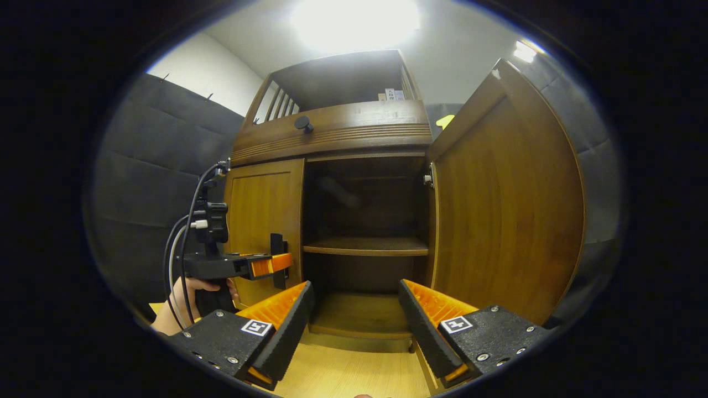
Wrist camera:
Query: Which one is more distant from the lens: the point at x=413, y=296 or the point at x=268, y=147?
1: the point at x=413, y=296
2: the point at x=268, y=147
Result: 2: the point at x=268, y=147
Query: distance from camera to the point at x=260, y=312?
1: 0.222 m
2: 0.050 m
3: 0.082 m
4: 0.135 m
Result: 3: 0.082 m
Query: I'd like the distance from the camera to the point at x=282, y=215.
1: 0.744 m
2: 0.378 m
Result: 2: 0.378 m
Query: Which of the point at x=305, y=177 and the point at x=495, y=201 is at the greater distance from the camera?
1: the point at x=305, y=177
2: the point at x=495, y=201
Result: 1: the point at x=305, y=177
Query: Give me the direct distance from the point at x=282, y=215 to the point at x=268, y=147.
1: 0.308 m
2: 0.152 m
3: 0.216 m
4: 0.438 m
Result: 3: 0.216 m
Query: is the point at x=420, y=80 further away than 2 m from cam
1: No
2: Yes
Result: 1: No
